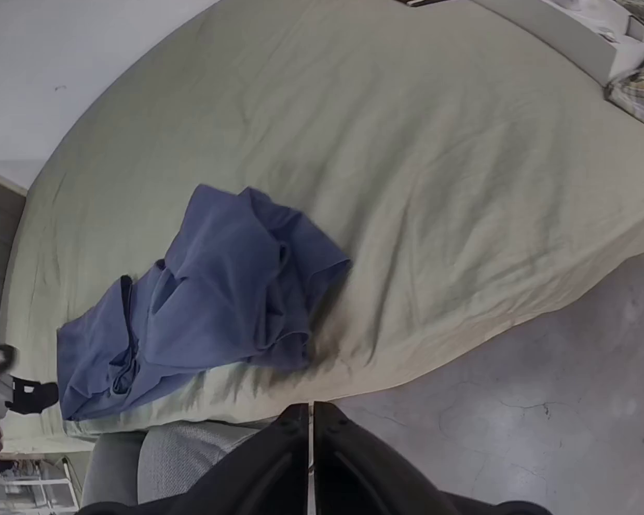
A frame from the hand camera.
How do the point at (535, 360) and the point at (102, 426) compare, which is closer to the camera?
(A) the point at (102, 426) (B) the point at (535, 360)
(A)
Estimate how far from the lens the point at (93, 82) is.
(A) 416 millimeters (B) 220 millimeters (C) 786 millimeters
(C)
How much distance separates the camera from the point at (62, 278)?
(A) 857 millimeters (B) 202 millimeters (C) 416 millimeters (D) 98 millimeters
(C)
